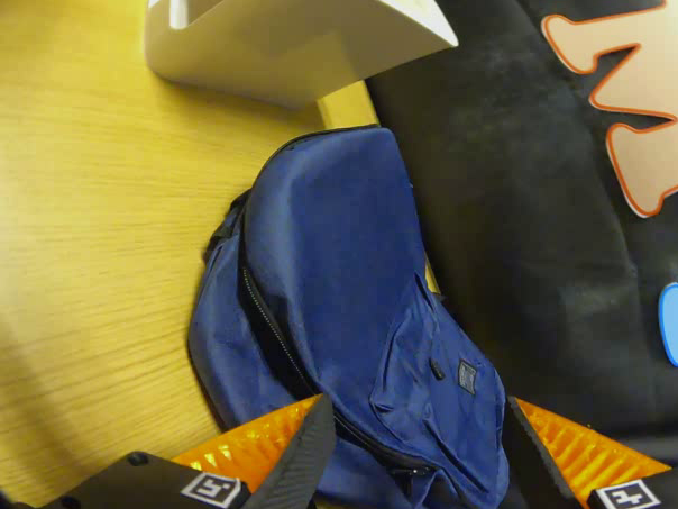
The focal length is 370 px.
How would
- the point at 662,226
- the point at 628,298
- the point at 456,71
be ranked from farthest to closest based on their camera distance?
the point at 456,71 → the point at 628,298 → the point at 662,226

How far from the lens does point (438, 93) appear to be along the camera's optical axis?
519 mm

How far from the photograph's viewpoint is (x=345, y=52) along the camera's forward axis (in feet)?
0.849

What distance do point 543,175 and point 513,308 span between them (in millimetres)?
236

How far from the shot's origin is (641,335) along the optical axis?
1.266 ft

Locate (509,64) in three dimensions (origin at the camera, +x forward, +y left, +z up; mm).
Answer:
(443, -245, 345)

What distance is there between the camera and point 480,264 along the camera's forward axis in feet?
1.694

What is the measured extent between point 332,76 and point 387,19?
3.84 inches

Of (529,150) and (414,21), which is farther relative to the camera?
(529,150)

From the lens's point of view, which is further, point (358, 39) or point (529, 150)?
point (529, 150)

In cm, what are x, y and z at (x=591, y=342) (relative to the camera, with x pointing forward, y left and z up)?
(43.1, -37.4, -15.8)

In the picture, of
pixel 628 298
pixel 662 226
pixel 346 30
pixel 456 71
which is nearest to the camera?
pixel 346 30

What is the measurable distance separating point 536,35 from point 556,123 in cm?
18.1

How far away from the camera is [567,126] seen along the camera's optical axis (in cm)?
41.2

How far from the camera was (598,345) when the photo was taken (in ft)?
1.393

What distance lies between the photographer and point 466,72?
1.595ft

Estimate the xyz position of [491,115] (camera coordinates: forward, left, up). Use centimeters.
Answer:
(47.6, -22.2, 24.7)

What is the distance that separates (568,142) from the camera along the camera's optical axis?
16.37 inches

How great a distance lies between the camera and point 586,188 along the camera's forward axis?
41.3 cm

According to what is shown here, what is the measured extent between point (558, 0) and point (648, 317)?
613mm

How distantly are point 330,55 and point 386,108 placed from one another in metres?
0.339

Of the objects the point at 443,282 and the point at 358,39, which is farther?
the point at 443,282

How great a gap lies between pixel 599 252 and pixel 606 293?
0.073 meters
